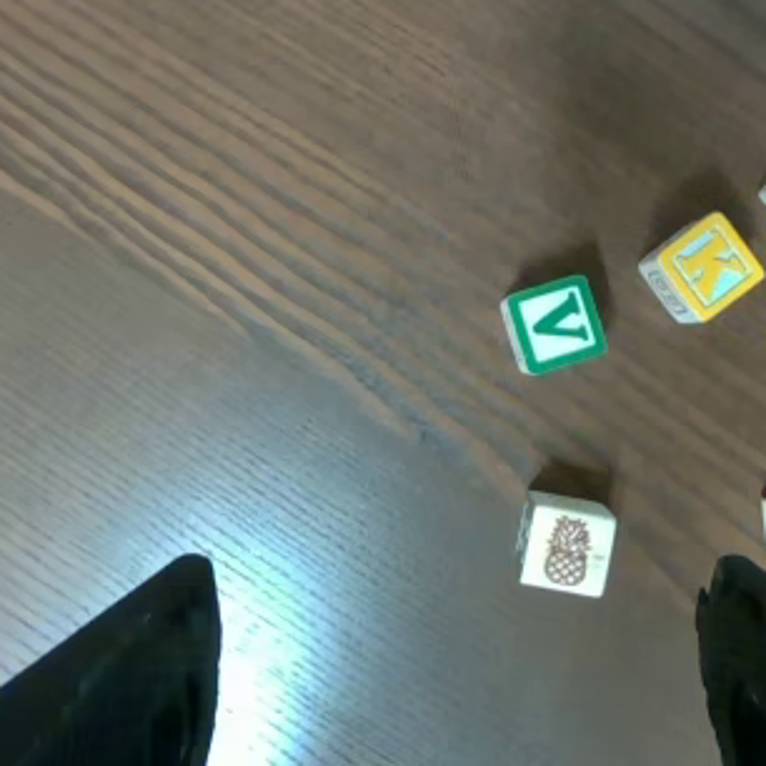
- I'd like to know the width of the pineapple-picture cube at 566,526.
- 1.3 inches.
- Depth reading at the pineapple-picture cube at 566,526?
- 11.5 inches.
